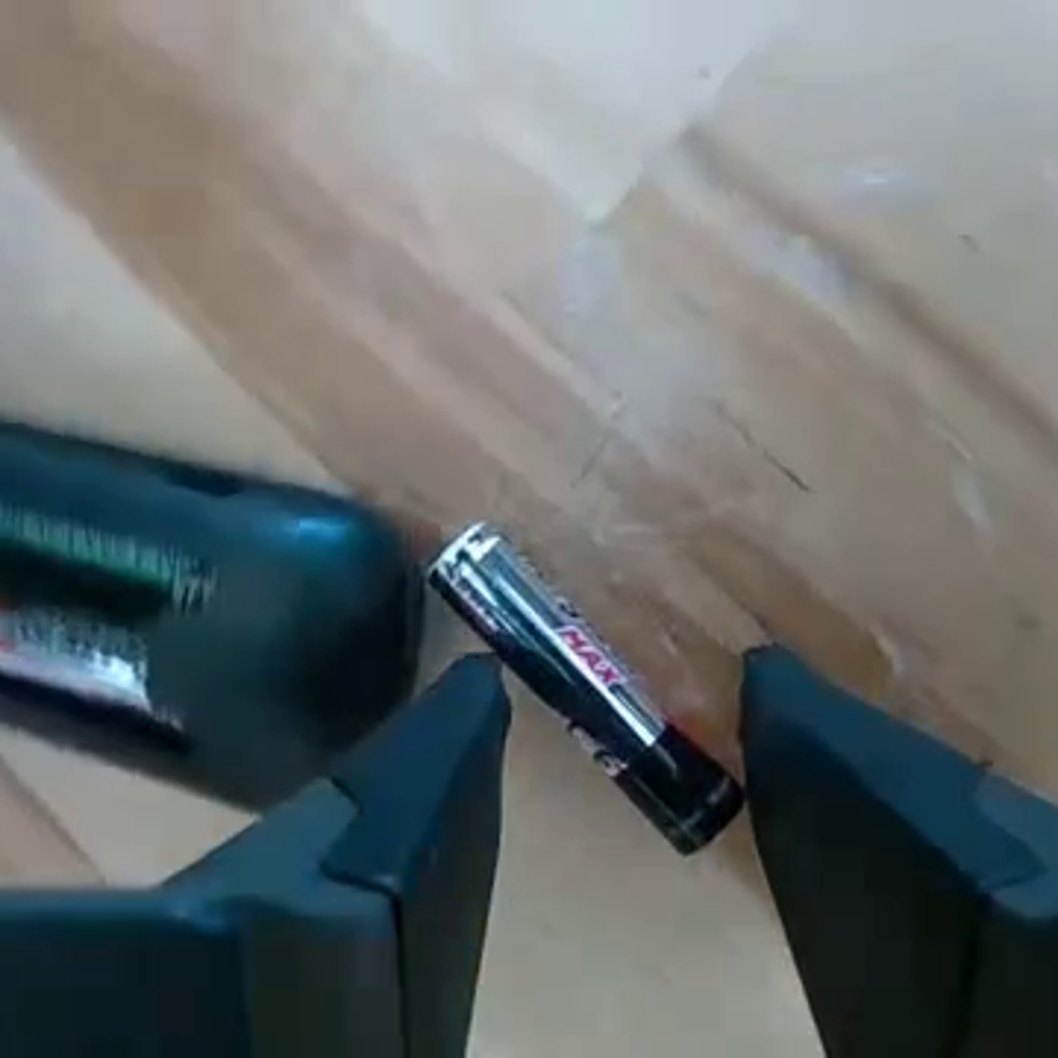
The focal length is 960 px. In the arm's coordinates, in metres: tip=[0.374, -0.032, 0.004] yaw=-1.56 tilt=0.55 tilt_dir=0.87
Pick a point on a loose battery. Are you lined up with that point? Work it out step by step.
Loose battery: pixel (586, 686)
Where the gripper would land: (630, 702)
Gap right in the image: about 0.002 m
Gap up in the image: about 0.005 m
Image right, in the arm's axes = (cos(yaw), sin(yaw)) = (cos(-1.56), sin(-1.56)) = (0.011, -1.000)
Image up, in the arm's axes = (-sin(yaw), cos(yaw)) = (1.000, 0.011)
Move = gap right * image right + gap up * image up = 0.002 * (0.011, -1.000) + 0.005 * (1.000, 0.011) = (0.005, -0.002) m
Goal = tip + move = (0.374, -0.032) + (0.005, -0.002) = (0.379, -0.034) m
Distance to move = sqrt(0.005^2 + (-0.002)^2) = 0.005 m
Lined up (within 0.02 m)? 0.005 < 0.02, so yes
